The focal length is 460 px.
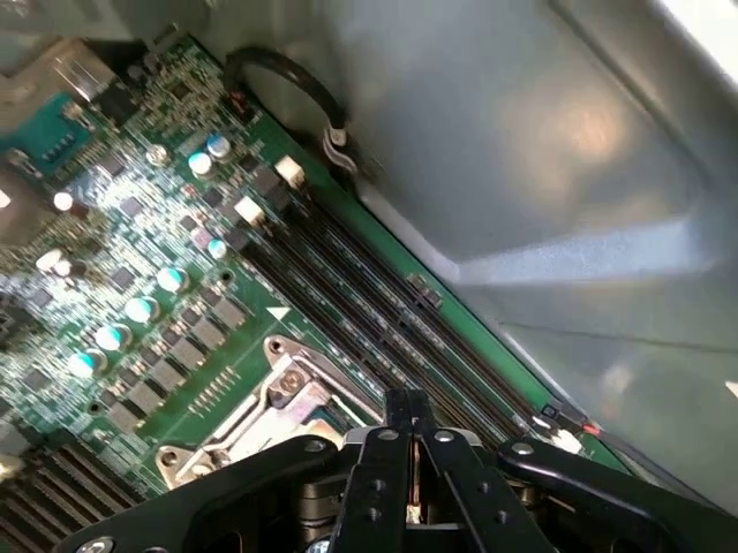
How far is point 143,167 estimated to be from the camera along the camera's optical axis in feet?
0.554

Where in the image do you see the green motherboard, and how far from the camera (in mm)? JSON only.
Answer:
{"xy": [150, 288], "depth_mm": 167}

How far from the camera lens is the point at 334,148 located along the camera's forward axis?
0.519ft

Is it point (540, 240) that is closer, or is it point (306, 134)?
point (540, 240)

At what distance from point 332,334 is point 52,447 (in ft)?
0.337

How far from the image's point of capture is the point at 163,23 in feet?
0.412

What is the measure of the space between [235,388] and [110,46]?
0.127m

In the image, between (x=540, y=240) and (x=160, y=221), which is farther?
(x=160, y=221)

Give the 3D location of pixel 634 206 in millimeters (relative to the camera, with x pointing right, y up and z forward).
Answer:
(46, 13, 78)

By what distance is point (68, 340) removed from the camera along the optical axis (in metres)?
0.162

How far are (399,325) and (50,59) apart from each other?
5.81 inches

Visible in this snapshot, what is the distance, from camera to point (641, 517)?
0.080m

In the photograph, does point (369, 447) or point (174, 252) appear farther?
point (174, 252)

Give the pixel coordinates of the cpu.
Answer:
(414,492)

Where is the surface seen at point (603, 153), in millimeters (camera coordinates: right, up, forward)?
(38, 21, 73)

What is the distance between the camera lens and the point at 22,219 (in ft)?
0.491

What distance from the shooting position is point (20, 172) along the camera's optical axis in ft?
0.519

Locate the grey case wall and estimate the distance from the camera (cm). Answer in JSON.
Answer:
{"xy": [554, 174], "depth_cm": 8.7}

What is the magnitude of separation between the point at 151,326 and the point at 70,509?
69 mm

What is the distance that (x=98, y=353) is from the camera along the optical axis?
163 mm
